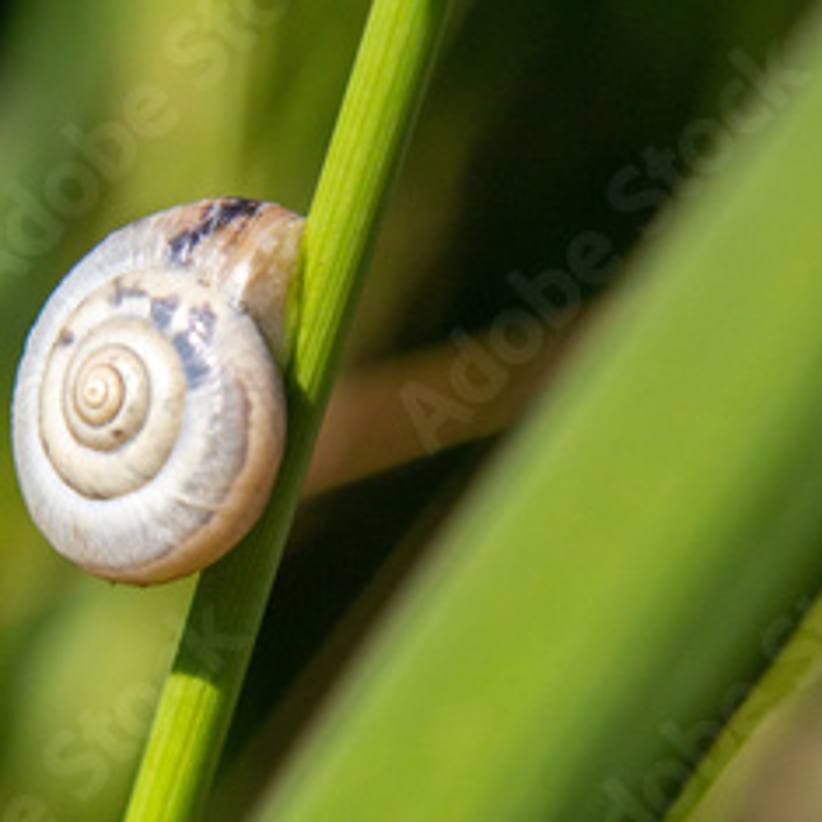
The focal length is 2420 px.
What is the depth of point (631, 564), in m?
0.051
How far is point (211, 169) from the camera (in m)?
0.103
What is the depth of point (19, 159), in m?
0.102
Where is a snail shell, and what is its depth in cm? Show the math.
Position in the image: (159, 390)
Opposite edges: (96, 575), (225, 201)
Size in the image = sqrt((225 - 96)^2 + (575 - 201)^2) = 396 px
Real size ≈ 1.4 cm
Depth = focal length * real size / size in the image = 2420 * 1.4 / 396 = 8.6 cm
